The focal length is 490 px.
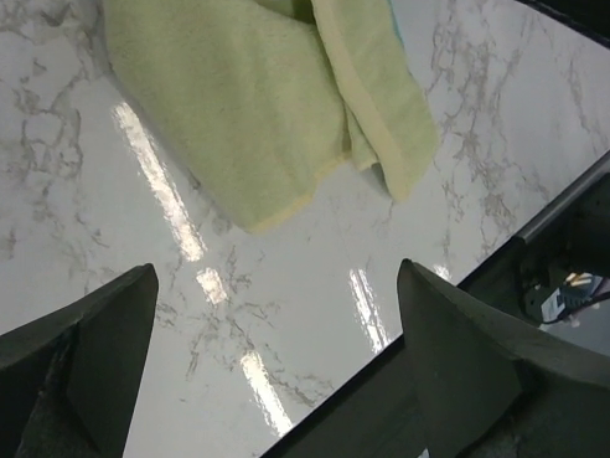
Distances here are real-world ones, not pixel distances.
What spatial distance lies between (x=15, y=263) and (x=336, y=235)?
0.660 ft

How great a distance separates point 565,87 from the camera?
1.597ft

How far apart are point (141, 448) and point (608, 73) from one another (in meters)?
0.572

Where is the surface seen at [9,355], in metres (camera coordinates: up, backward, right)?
(-0.021, -0.079, -0.050)

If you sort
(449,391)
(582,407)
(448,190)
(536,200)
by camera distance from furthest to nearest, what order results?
(536,200), (448,190), (449,391), (582,407)

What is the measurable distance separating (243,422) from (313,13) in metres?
0.262

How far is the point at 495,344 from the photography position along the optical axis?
0.289ft

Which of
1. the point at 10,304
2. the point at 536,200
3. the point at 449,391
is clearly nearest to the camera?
the point at 449,391

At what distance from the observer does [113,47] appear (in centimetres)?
22.1

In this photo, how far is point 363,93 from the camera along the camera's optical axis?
286mm

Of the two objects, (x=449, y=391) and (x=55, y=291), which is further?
(x=55, y=291)

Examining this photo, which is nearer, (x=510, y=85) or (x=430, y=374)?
(x=430, y=374)

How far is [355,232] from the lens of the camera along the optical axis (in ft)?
1.169

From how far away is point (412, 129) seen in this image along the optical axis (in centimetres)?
31.8

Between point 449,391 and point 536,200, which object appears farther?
point 536,200

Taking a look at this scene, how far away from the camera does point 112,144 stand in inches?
9.57

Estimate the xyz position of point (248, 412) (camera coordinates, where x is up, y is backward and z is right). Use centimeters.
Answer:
(-12.5, -33.1, -3.9)

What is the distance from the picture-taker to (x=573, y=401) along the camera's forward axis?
0.063 meters

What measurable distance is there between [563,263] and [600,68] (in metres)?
0.209

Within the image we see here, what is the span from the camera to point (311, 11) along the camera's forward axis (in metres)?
0.259

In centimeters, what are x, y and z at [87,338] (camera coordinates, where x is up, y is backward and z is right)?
(-2.2, -9.6, -4.4)

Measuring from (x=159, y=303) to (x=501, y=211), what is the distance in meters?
0.330

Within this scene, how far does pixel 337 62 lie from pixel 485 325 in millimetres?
202
